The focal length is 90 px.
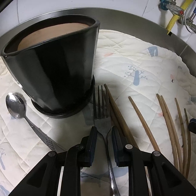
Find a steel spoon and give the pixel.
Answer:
(16, 107)

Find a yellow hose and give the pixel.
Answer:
(175,18)

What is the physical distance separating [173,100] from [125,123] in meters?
0.149

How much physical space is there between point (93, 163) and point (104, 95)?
0.351 feet

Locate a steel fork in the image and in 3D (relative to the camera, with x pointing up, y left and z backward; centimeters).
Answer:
[102, 118], at (-3.1, -0.7, -13.5)

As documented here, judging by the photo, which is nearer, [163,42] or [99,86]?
[99,86]

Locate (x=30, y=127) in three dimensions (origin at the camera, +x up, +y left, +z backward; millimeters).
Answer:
(-44, 109, -114)

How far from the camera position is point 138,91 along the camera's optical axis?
6.58 inches

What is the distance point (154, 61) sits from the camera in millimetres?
228

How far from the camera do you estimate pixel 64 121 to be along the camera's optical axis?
0.127 m

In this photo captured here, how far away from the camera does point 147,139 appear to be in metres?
0.124

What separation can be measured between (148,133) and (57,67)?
15.2 cm

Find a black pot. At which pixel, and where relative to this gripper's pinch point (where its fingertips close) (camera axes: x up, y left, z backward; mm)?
[51,66], offset (66, 41, 71)

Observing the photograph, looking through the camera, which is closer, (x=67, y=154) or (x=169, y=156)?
(x=67, y=154)

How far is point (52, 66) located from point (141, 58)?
24.3 centimetres

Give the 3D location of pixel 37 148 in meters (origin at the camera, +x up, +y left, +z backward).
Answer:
(-0.071, 0.092, -0.101)

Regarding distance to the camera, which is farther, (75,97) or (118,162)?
(75,97)

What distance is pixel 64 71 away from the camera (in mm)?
68

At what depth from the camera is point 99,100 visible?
5.91 inches

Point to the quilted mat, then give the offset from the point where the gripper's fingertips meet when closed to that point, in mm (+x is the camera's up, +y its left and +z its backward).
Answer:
[134,60], offset (144, -84, -88)

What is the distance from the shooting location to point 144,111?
0.148 m

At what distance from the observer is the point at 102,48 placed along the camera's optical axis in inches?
8.22
